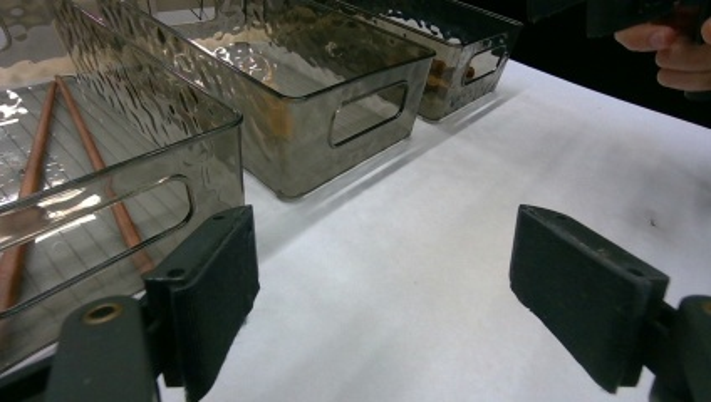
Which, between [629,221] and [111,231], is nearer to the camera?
[111,231]

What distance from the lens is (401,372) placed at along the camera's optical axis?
0.17 m

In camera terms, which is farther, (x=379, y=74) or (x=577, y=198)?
(x=577, y=198)

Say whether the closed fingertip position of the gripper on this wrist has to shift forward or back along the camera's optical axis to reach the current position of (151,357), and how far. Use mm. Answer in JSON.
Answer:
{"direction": "back", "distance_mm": 58}

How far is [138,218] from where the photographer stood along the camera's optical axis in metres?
0.21

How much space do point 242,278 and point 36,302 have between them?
0.11 metres

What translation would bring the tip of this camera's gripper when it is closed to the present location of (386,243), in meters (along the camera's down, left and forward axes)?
(0.019, -0.010, 0.117)

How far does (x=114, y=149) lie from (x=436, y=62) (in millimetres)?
268

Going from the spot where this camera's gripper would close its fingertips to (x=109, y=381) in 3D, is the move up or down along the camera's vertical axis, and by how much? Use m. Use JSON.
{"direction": "down", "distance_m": 0.017}

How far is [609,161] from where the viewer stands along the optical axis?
353 millimetres

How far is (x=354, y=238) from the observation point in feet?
0.75

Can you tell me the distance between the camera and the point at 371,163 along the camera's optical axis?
293 millimetres

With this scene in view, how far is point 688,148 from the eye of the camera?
404mm

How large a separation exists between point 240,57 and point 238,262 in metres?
0.39

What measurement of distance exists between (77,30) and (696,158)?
0.59 m

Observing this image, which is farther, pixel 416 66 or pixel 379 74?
pixel 416 66

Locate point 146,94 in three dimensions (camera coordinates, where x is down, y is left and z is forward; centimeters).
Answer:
(-7.0, 13.8, 23.8)

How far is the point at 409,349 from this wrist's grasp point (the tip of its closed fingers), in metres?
0.09

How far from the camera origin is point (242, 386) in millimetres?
156

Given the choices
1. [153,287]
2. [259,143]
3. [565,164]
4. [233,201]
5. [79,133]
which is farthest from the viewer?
[565,164]

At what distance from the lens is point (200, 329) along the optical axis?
68 millimetres

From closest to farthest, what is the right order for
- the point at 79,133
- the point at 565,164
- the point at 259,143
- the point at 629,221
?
the point at 259,143, the point at 79,133, the point at 629,221, the point at 565,164

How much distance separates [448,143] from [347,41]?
133 mm

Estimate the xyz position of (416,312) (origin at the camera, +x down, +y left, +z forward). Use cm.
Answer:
(6.0, -3.3, 19.5)

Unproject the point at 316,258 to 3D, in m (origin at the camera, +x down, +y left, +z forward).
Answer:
(0.034, 0.023, 0.214)

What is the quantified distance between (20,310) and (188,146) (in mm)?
87

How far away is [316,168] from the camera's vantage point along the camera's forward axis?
24.5cm
